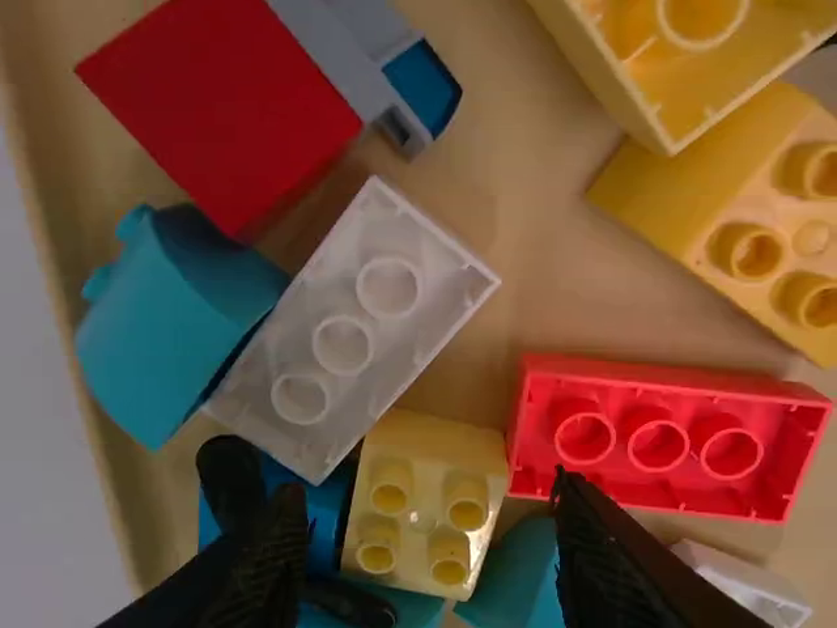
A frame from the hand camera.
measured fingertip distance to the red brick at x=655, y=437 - 5.6 centimetres.
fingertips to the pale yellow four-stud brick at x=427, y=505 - Left 0.1 centimetres, then down 1.5 centimetres, then forward 1.4 centimetres.
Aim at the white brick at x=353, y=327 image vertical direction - Up.
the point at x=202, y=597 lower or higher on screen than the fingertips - Lower.
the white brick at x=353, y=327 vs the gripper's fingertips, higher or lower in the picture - Higher.
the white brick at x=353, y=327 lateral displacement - Left 1.6 centimetres.
